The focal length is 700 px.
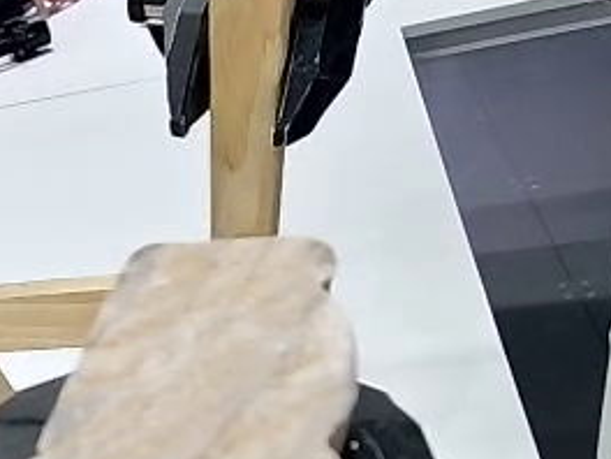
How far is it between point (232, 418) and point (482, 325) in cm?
37.4

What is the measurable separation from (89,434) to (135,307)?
19 millimetres

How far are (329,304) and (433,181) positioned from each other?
19.90 inches

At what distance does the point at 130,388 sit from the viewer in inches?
2.54

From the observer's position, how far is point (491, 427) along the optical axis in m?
0.347

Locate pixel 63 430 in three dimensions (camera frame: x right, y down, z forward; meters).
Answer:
(-0.022, 0.018, 0.061)

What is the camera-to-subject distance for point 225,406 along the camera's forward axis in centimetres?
6.2

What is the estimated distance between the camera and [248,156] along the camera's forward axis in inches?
8.38

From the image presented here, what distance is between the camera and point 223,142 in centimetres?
21.2

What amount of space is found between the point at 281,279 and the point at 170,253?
0.053ft

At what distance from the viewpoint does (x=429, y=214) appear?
0.533 meters

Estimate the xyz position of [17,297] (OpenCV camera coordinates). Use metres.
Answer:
(-0.074, 0.017, 0.173)

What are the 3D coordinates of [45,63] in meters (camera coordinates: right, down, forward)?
(-0.375, -0.235, 1.025)

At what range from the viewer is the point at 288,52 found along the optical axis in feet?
0.715

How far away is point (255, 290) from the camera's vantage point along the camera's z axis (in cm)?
7.7

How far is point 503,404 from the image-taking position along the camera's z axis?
1.184 ft
